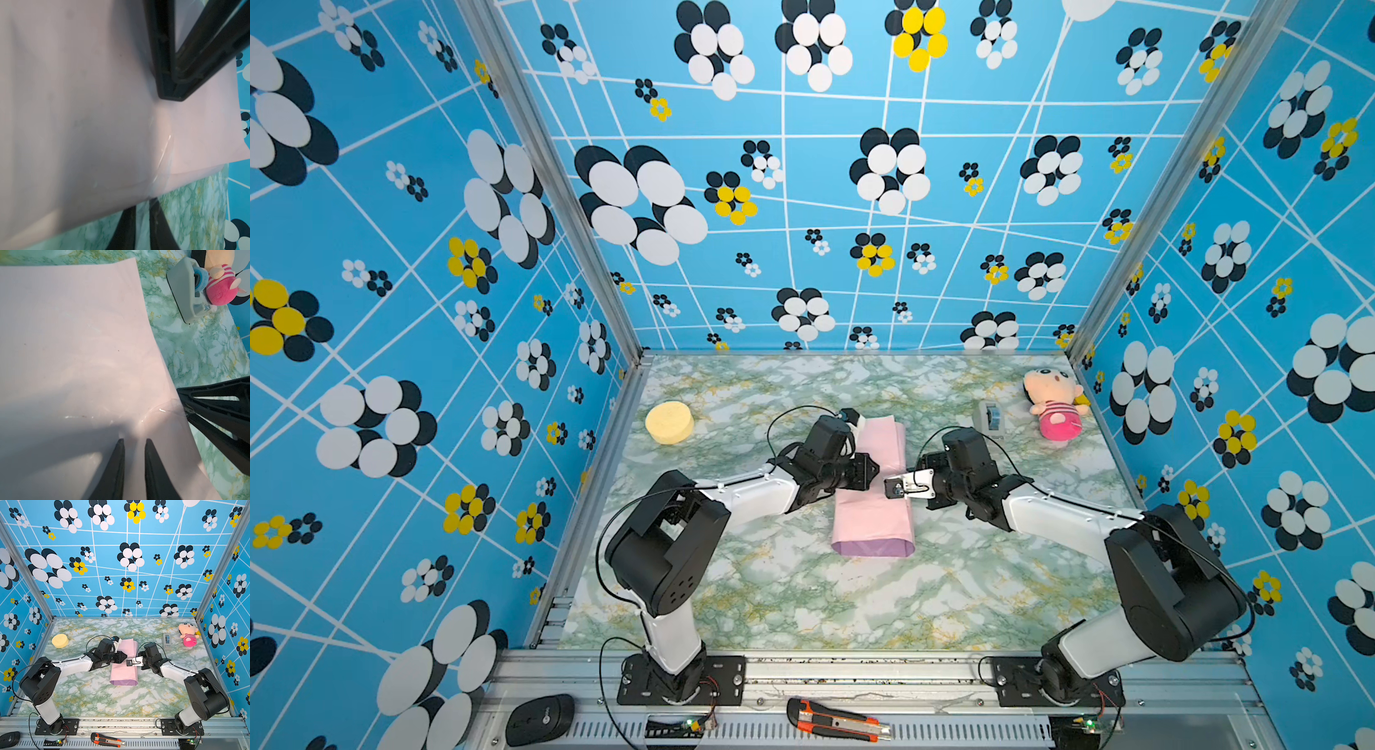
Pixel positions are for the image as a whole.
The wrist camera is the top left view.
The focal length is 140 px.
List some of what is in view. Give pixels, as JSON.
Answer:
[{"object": "paper", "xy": [39, 108]}, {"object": "clear tape strip", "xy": [166, 151]}]

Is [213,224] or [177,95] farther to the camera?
[213,224]

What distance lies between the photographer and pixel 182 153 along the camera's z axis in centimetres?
9.4

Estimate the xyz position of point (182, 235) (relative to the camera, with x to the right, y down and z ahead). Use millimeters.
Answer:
(103, 184, 242)

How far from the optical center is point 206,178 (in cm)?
28.7

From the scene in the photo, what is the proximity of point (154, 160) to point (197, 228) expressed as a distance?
0.295 meters

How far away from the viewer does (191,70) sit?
0.192 feet

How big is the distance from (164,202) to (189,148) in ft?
0.484

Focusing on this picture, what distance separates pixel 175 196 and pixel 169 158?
0.565ft

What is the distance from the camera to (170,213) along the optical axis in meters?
0.220

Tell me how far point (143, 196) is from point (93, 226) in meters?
0.101

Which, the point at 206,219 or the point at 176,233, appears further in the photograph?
the point at 206,219

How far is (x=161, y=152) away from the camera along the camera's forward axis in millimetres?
85

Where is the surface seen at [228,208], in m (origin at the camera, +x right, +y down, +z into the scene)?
(0.319, 0.244, 0.401)

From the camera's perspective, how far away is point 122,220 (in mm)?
70

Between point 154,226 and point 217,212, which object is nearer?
point 154,226

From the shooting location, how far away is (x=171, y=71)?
0.058m

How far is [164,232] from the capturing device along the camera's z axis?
61 millimetres
